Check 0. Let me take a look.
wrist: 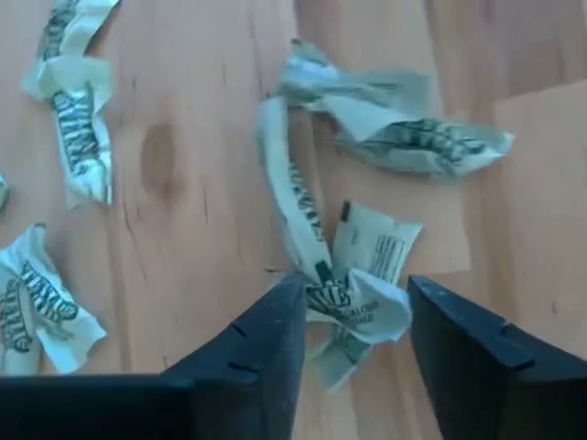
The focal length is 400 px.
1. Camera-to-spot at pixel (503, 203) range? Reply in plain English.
From the viewpoint of this photo, the spot at pixel (503, 203) is 115 millimetres away.
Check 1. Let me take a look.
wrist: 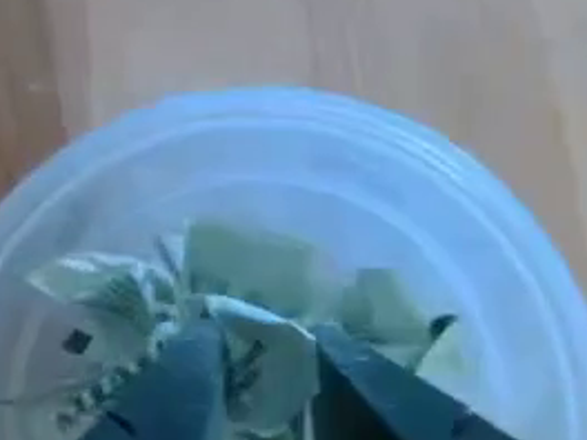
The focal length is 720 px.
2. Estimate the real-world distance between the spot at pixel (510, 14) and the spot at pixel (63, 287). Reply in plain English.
The spot at pixel (510, 14) and the spot at pixel (63, 287) sit about 162 millimetres from each other.
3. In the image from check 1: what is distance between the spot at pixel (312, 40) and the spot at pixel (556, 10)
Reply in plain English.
Taking depth into account, the spot at pixel (312, 40) and the spot at pixel (556, 10) are 73 millimetres apart.
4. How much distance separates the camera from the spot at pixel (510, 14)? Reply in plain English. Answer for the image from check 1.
The image puts the spot at pixel (510, 14) at a depth of 226 millimetres.
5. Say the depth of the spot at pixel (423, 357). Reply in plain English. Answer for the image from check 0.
The distance from the camera to the spot at pixel (423, 357) is 91 millimetres.
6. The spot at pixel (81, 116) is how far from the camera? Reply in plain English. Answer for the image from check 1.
In camera coordinates, the spot at pixel (81, 116) has a depth of 210 millimetres.
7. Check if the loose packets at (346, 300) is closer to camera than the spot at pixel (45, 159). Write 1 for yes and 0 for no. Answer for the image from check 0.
1
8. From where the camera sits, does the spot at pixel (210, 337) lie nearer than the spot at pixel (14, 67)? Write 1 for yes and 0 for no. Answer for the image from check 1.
1
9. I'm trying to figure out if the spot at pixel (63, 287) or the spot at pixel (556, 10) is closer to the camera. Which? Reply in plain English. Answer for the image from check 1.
Out of the spot at pixel (63, 287) and the spot at pixel (556, 10), closest to the camera is the spot at pixel (63, 287).
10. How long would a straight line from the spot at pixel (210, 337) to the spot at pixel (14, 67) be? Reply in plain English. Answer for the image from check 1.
The vector from the spot at pixel (210, 337) to the spot at pixel (14, 67) has a length of 149 millimetres.
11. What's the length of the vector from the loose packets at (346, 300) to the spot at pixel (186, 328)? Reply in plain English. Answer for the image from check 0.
In the real scene, the loose packets at (346, 300) and the spot at pixel (186, 328) are separated by 74 millimetres, point to point.
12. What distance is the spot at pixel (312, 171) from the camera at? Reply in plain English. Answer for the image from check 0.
The spot at pixel (312, 171) appears at a camera distance of 138 millimetres.
